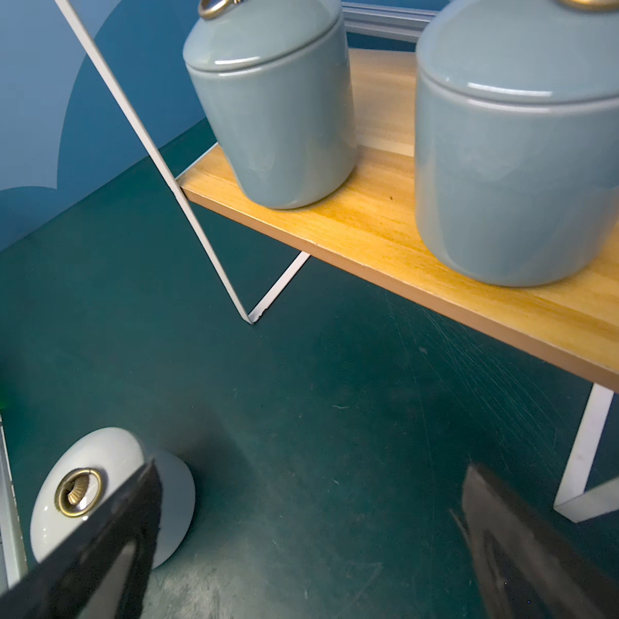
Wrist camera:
Can you confirm the jaws are lined up with the end grey-blue canister @ (265, 50) to within 50 mm? -> Nope
Distance the end effector must still advance to come level with the end grey-blue canister @ (265, 50) (millimetres)? -> 107
